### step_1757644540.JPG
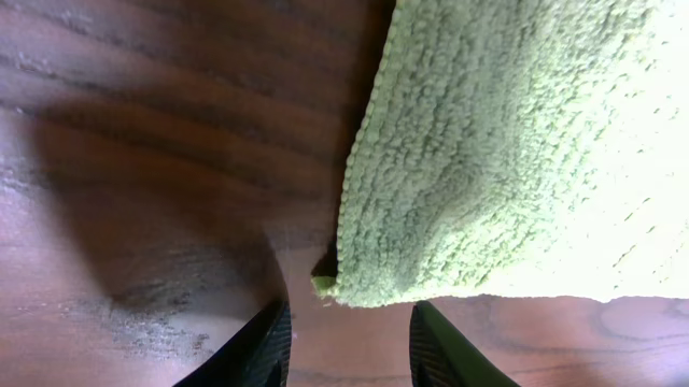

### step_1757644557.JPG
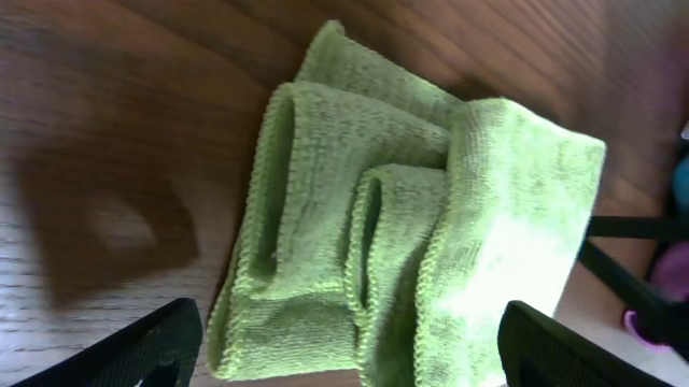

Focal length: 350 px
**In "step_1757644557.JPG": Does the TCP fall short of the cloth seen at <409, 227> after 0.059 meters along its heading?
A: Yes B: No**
B

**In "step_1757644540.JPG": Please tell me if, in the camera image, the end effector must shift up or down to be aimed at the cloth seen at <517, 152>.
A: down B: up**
B

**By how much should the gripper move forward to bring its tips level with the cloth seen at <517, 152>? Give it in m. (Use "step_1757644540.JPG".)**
0.020 meters

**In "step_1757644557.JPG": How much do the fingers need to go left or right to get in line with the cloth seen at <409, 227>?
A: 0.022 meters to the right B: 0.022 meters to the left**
A

